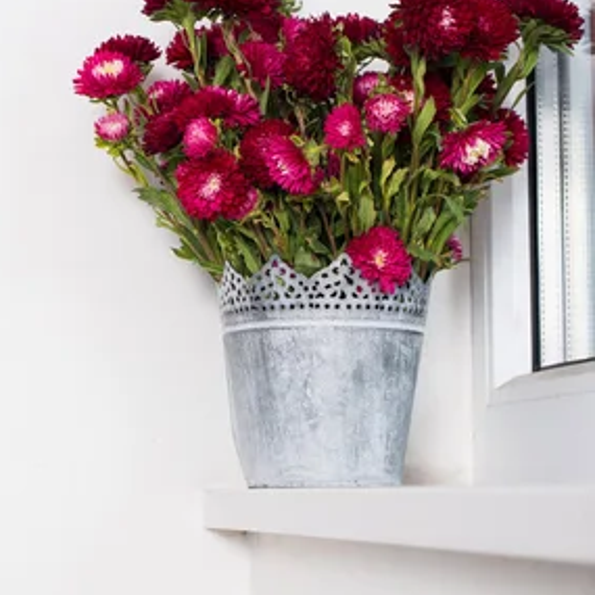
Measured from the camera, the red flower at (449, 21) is 1.24 m away.
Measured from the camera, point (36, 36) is 1.44 m away.
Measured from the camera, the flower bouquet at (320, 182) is 1.29 m away.
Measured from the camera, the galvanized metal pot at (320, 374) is 1.30 m away.
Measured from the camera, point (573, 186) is 1.34 m away.
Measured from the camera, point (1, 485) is 1.41 m away.
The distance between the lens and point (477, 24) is 1.25 m.
